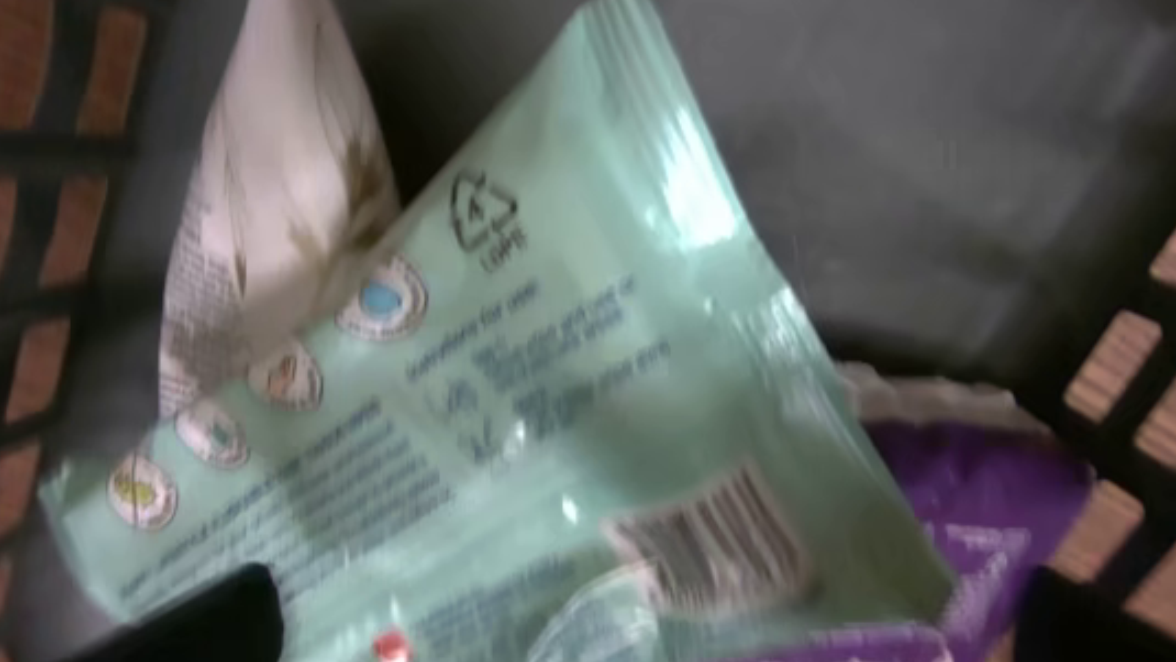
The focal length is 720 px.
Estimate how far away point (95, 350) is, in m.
0.181
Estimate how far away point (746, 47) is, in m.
0.172
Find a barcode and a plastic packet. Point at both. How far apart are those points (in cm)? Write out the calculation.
Barcode: at (717, 548), depth: about 9.0 cm
Plastic packet: at (541, 471), depth: about 9.5 cm
Gap across the image: about 2.4 cm
Depth gap = 9.5 - 9.0 = 0.5 cm
Total distance = sqrt(gap across the image^2 + depth gap^2) = sqrt(2.4^2 + 0.5^2) = 2.5 cm
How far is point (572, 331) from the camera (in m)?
0.088
